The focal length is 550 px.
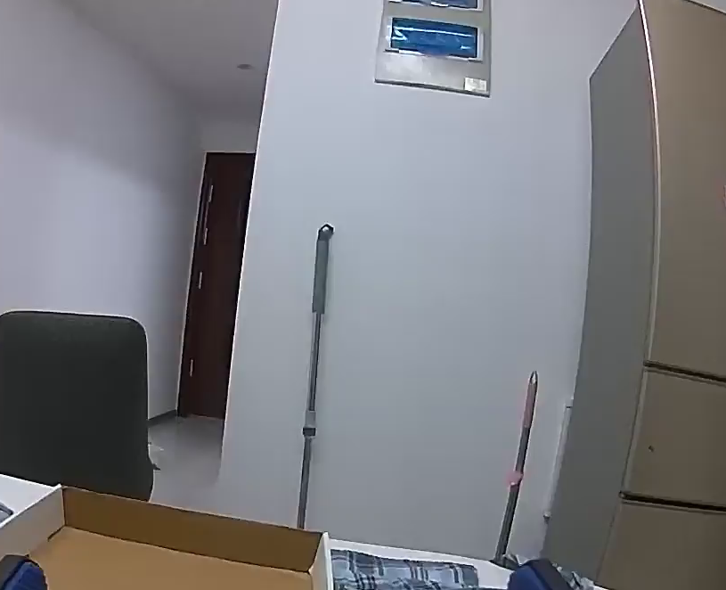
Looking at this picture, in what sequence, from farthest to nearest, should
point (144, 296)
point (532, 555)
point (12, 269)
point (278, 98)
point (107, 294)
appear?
point (144, 296) > point (107, 294) > point (12, 269) > point (278, 98) > point (532, 555)

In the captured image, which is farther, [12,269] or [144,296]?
[144,296]

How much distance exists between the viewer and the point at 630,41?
41.88 inches

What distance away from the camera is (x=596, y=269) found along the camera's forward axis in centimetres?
134.2

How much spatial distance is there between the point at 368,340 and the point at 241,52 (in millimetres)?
2330

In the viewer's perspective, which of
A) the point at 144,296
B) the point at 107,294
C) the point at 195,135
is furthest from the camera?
the point at 195,135

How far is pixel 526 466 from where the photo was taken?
1.41m

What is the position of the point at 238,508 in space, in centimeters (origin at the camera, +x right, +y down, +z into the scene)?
(-35.1, 60.8, 145.4)

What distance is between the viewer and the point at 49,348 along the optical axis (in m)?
0.99

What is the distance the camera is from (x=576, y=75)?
146.9cm

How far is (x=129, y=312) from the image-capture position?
10.949 feet

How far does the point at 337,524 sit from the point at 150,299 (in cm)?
267.2

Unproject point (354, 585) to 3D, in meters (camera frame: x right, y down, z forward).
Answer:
(-0.002, 0.237, 0.407)

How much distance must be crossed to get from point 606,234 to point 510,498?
681 mm

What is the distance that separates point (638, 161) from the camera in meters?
1.06

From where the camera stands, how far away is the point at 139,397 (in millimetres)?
1141

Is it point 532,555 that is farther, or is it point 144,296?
point 144,296

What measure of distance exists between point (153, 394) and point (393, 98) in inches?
120.28

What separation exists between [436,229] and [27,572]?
56.88 inches

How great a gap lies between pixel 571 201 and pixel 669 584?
3.266ft

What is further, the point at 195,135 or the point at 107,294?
the point at 195,135

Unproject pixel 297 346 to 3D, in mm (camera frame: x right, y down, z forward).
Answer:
(-177, 139, 1483)

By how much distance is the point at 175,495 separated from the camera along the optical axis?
2.55m
